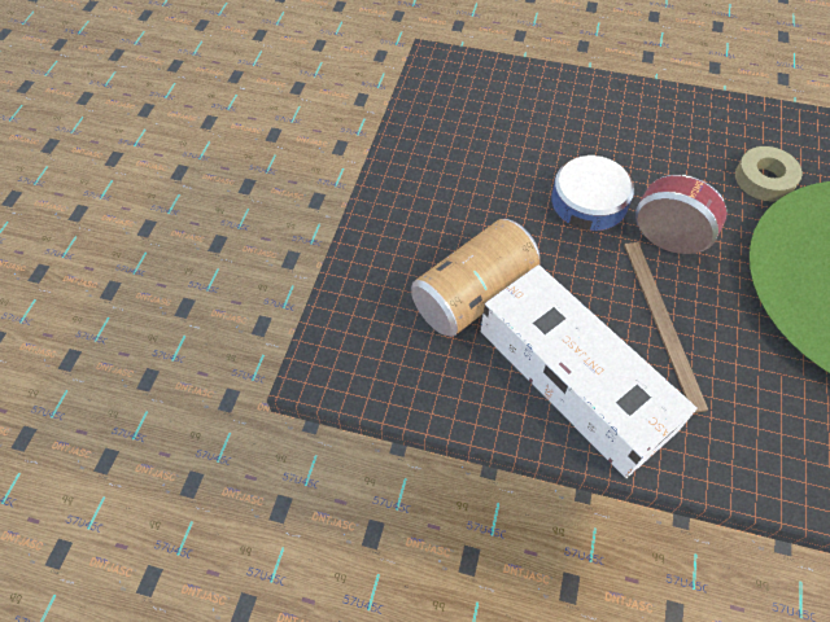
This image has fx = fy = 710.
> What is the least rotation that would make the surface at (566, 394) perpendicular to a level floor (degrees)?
1
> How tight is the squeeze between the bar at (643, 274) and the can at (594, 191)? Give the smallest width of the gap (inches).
1
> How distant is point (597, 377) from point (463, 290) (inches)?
6
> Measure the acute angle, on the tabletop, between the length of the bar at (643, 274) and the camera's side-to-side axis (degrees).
80
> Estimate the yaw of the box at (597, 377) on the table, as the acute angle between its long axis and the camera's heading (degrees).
38
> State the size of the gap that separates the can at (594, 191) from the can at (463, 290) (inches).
3
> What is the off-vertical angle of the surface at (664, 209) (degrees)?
0
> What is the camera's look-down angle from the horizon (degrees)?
59
